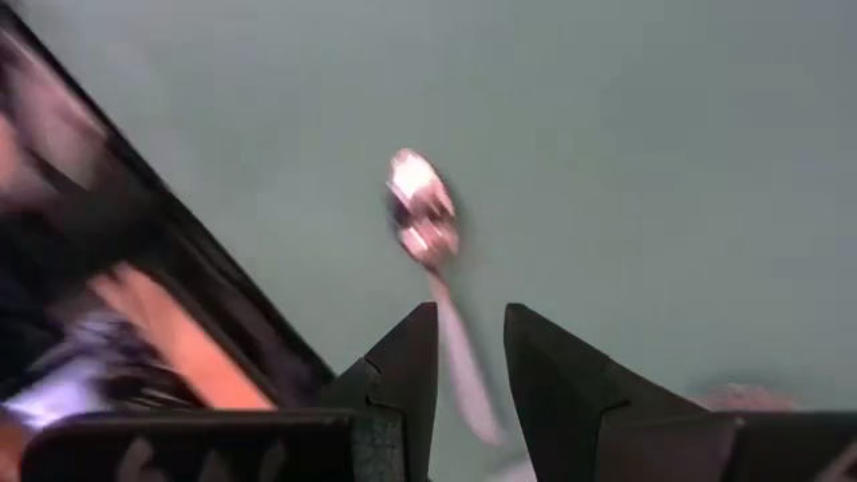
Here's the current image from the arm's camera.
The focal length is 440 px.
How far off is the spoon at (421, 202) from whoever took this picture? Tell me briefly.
That's 189 millimetres.

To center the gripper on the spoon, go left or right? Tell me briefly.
Looks like left.

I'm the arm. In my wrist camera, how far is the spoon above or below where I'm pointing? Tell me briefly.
Go 8 millimetres up.

